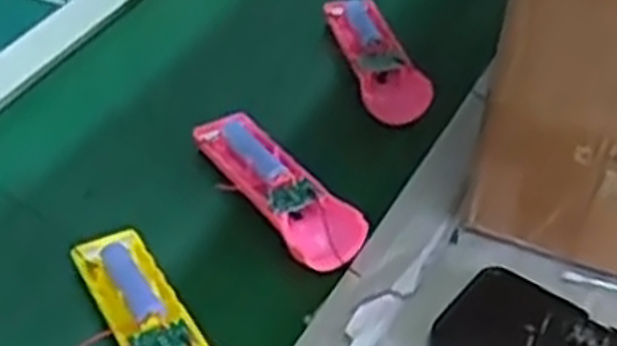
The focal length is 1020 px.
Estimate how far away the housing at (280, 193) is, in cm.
67.6
